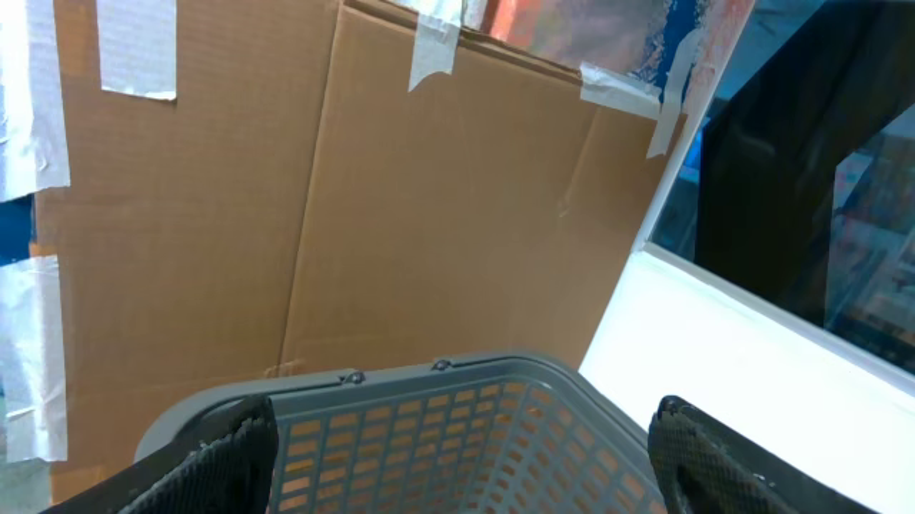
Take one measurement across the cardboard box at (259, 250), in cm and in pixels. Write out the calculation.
Physical size ≈ 76.5 cm
Edge pixels: (56, 250), (628, 250)
Size in pixels = 628 − 56 = 572 px
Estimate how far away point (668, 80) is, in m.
0.685
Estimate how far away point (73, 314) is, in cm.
39.5
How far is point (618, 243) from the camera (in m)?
0.799
